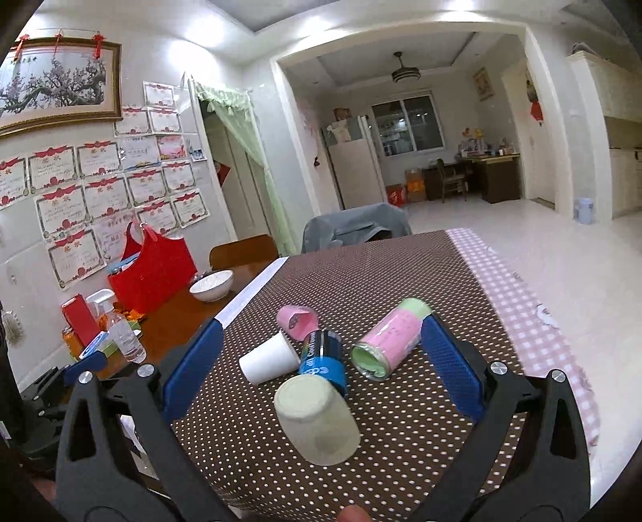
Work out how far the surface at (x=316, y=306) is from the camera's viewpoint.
I'd estimate 22.1 in.
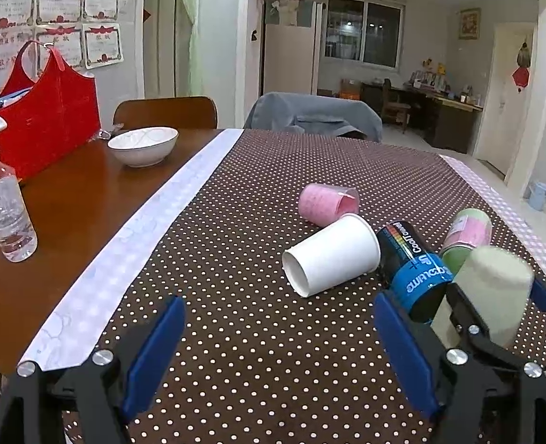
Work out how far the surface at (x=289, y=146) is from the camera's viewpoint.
I'd estimate 28.5 in.
